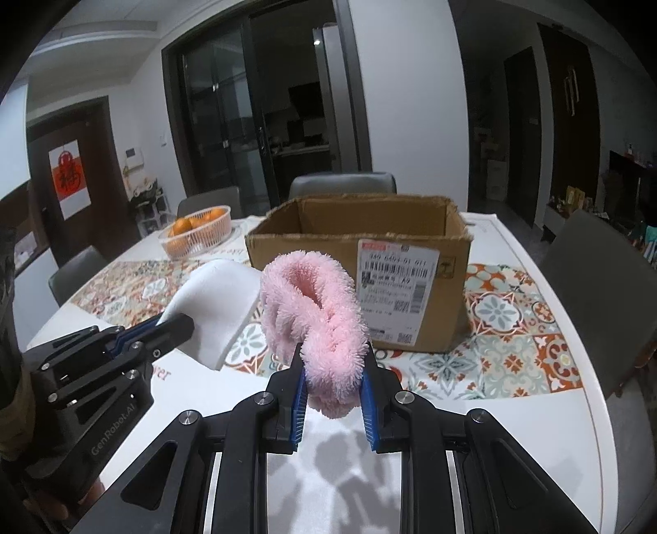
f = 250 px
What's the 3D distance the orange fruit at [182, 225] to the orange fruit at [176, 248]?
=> About 9.6 centimeters.
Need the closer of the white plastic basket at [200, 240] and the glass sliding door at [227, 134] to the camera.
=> The white plastic basket.
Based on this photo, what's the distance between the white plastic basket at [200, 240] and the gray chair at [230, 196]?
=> About 33.8 centimeters.
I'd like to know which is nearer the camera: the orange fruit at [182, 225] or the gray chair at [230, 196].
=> The orange fruit.
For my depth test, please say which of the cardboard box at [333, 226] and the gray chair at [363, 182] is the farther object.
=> The gray chair.
